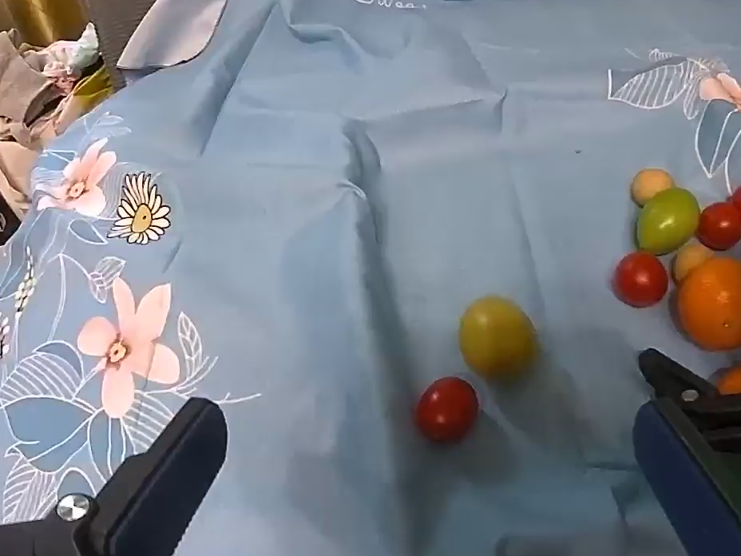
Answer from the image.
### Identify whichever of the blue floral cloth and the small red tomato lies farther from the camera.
blue floral cloth

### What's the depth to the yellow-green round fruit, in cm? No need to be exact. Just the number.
21

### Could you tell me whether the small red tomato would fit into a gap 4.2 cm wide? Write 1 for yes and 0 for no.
1

